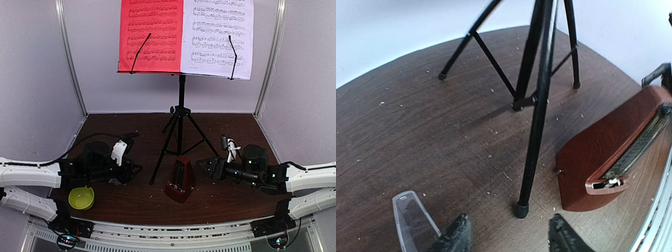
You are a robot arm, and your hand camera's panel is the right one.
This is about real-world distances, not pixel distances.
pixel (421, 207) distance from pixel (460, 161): 0.096 m
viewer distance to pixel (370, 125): 0.284 m
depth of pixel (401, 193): 0.221 m
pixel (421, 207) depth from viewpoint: 0.219 m
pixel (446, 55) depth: 0.449 m
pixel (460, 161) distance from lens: 0.273 m
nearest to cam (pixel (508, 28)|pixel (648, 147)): pixel (648, 147)
